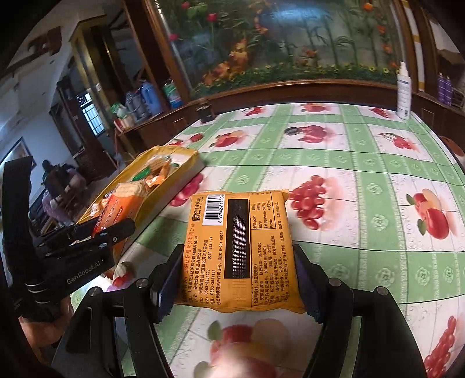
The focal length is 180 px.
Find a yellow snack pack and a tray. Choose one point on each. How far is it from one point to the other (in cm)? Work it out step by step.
Yellow snack pack: pixel (237, 256), depth ≈ 10.3 cm
Tray: pixel (180, 171), depth ≈ 30.1 cm
Gap across the image ≈ 12.9 cm
Depth gap = 30.1 - 10.3 = 19.8 cm
Total distance = sqrt(gap across the image^2 + depth gap^2) = sqrt(12.9^2 + 19.8^2) = 23.6 cm
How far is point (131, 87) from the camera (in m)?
1.60
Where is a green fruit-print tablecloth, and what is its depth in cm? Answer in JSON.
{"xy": [349, 180], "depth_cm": 21.7}
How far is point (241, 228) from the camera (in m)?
0.12
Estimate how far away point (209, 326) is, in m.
0.14
